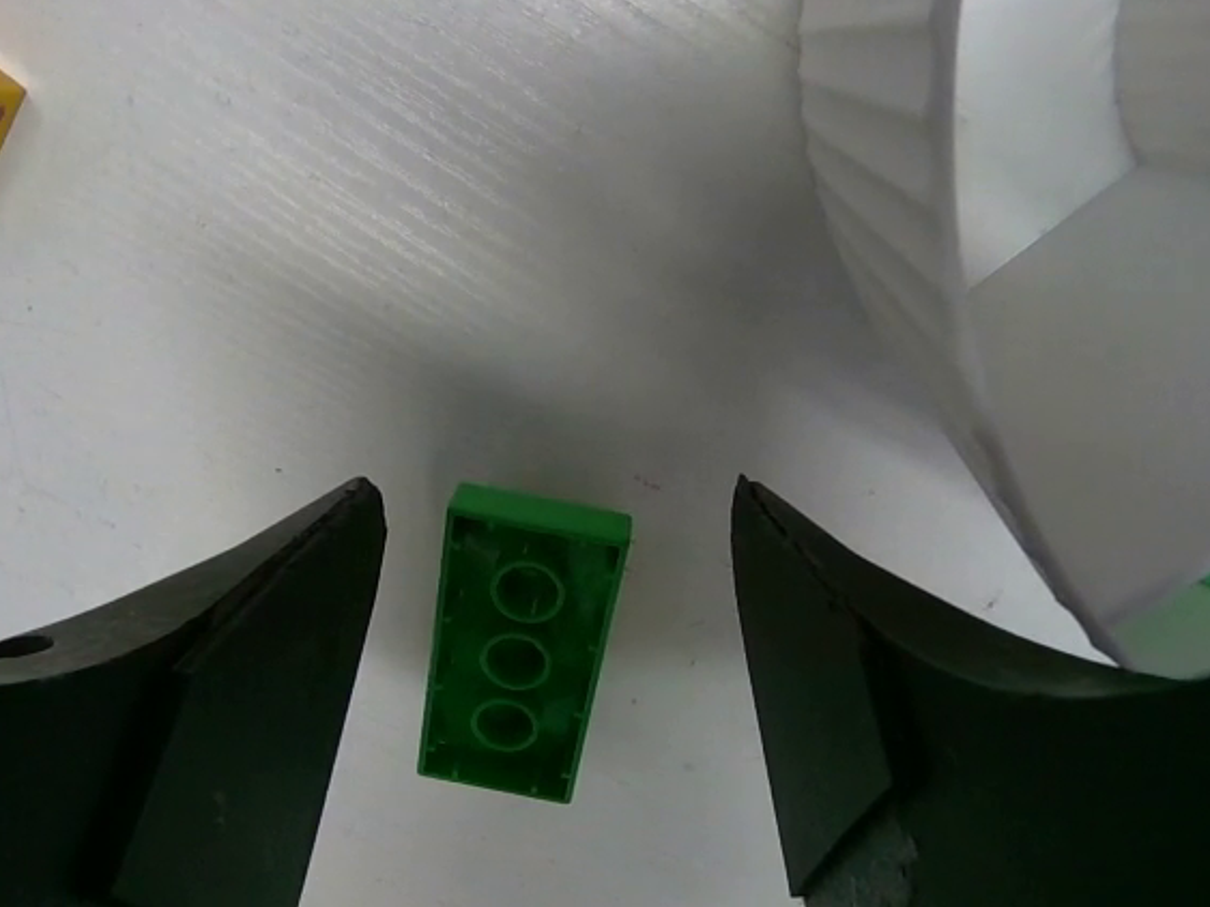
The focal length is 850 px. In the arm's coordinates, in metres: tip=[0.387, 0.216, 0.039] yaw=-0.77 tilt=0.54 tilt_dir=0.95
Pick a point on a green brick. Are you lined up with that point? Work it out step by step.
Green brick: at (531, 562)
Spot straight below the gripper: (556, 501)
Gap right in the picture ≈ -0.004 m
Gap up in the picture ≈ -0.008 m
Picture right, in the arm's axes = (cos(yaw), sin(yaw)) = (cos(-0.77), sin(-0.77)) = (0.718, -0.696)
Picture up, in the arm's axes = (-sin(yaw), cos(yaw)) = (0.696, 0.718)
Move = gap right × picture right + gap up × picture up = -0.004 × (0.718, -0.696) + (-0.008) × (0.696, 0.718) = (-0.008, -0.003) m
Target = tip + move = (0.387, 0.216) + (-0.008, -0.003) = (0.379, 0.213) m
Length of the move = √((-0.008)² + (-0.003)²) = 0.009 m
Lined up (within 0.02 m)? 0.009 < 0.02, so yes
